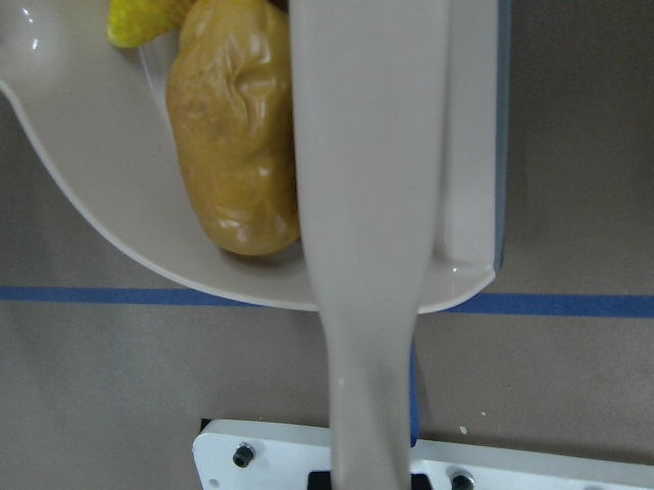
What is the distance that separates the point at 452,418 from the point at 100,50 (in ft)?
0.76

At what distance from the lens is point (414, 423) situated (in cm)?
24.2

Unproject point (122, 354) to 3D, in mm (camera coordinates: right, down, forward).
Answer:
(-129, 69, 295)

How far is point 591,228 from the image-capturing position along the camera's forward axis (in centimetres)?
18.4

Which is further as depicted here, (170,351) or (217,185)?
(170,351)

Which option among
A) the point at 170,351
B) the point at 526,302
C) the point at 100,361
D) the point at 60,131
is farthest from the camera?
the point at 100,361

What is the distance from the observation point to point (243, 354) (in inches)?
10.36

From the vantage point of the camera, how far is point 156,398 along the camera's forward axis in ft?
0.98

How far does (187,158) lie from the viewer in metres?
0.16

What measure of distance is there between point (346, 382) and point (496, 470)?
146 millimetres

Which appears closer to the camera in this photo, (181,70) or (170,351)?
(181,70)

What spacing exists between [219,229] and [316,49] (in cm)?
8.3

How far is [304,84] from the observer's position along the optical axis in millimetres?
104

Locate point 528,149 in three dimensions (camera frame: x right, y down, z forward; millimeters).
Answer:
(77, -36, 182)

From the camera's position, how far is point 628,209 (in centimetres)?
17.8

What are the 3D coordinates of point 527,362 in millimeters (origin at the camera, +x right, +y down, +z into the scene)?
(89, 54, 212)

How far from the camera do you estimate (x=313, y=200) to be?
11.0 centimetres

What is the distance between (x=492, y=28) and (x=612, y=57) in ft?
0.14

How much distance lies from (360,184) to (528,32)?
0.11 meters

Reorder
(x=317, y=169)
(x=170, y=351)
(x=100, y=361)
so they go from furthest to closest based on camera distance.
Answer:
(x=100, y=361), (x=170, y=351), (x=317, y=169)

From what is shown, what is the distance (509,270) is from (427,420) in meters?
0.09

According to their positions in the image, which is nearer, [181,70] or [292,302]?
[181,70]

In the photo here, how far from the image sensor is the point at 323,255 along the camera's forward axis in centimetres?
11.2
